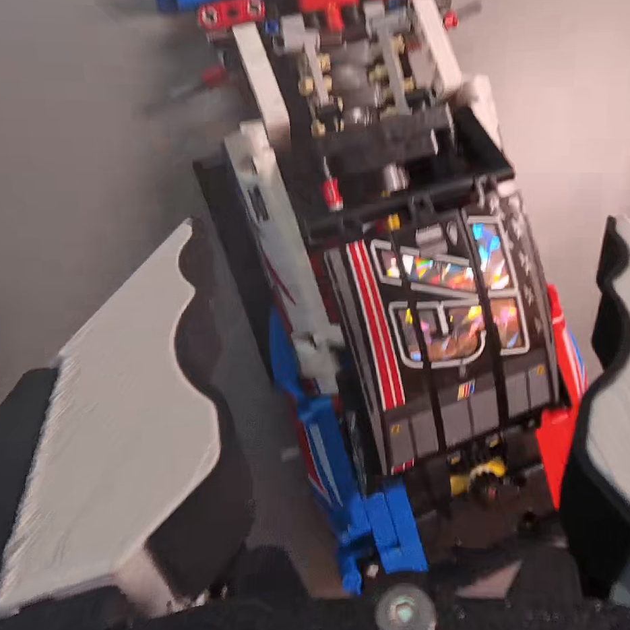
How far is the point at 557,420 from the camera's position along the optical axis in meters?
0.209

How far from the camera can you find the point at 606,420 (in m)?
0.072

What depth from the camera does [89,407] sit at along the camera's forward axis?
0.284 ft

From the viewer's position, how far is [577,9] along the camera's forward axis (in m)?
0.232

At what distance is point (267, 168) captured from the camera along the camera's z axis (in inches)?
7.15

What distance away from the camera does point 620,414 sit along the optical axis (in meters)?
0.072

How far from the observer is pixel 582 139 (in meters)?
0.241

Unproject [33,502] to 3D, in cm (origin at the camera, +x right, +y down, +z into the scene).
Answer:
(-3.2, 2.2, 7.5)

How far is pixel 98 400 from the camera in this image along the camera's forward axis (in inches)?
3.44

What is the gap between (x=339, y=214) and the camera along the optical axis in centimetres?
16.8
